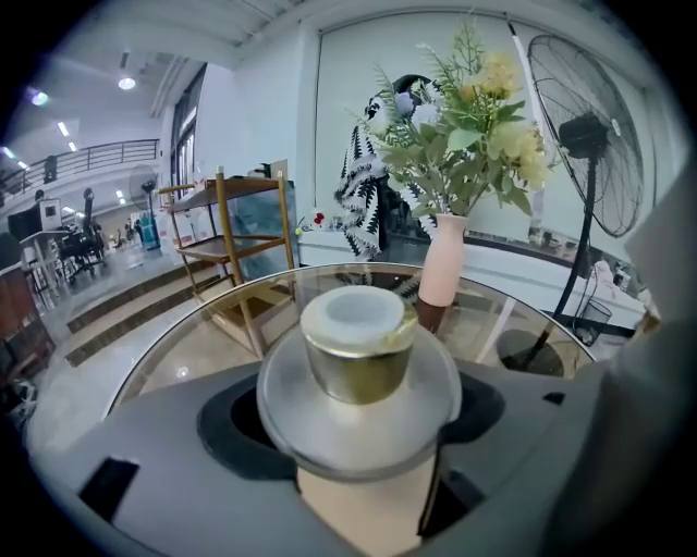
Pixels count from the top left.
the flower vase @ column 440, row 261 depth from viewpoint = 21.0cm.
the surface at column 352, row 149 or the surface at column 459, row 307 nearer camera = The surface at column 459, row 307.
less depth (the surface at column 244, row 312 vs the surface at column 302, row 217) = The surface at column 244, row 312.
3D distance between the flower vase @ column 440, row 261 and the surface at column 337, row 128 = 148.1cm.
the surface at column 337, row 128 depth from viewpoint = 105.9cm.
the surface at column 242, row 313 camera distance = 21.1cm.
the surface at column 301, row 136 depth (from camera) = 103.8cm.
